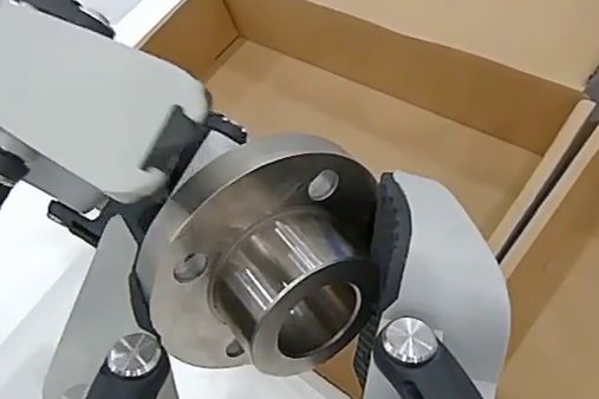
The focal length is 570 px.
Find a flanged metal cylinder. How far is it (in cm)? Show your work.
Location: (252, 268)
Endpoints: (138, 259), (367, 253)
Apparent span = √((367 - 138)² + (259 - 253)²) = 229 px
Actual span ≈ 4.4 cm
Depth = focal length · actual span / apparent span = 570 · 4.4 / 229 = 11.0 cm
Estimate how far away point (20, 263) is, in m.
0.45
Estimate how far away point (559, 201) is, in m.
0.29
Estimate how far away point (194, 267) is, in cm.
10.9
